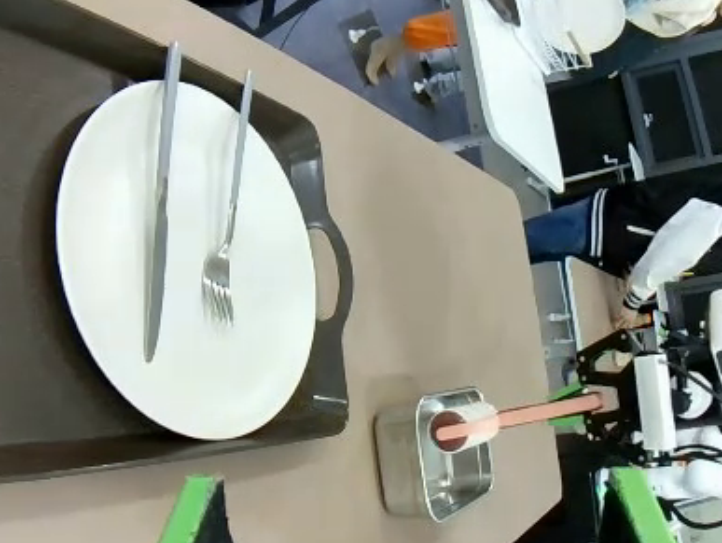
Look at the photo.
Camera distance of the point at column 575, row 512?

2091 mm

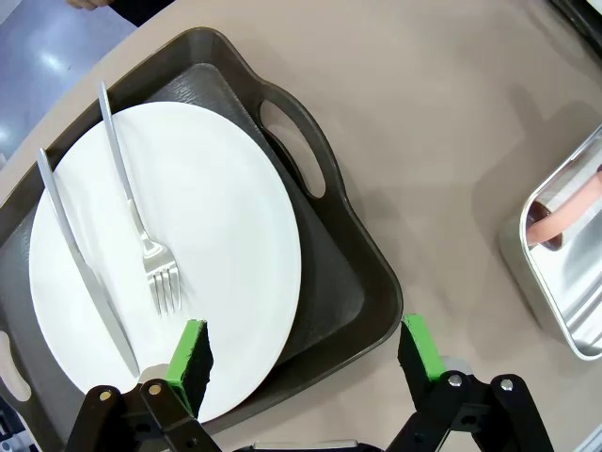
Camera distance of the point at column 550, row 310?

171 mm

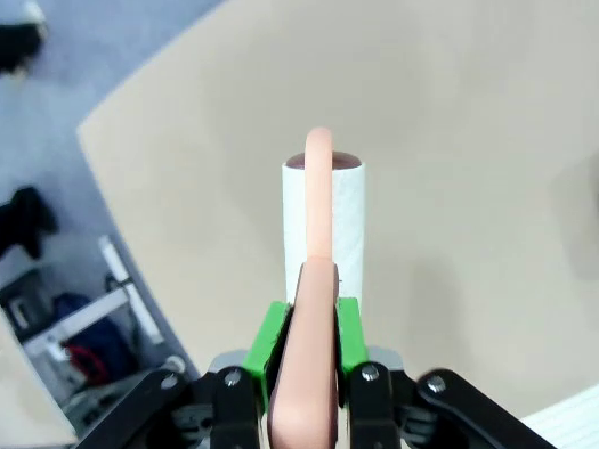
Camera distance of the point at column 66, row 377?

1705 mm

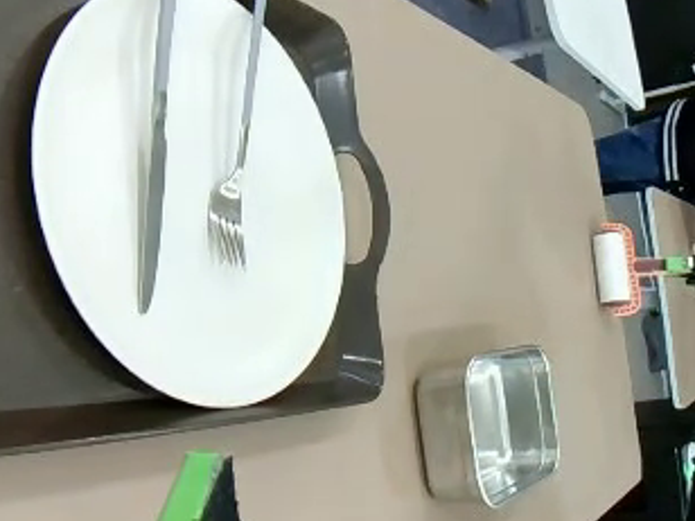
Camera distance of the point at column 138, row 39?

446 mm

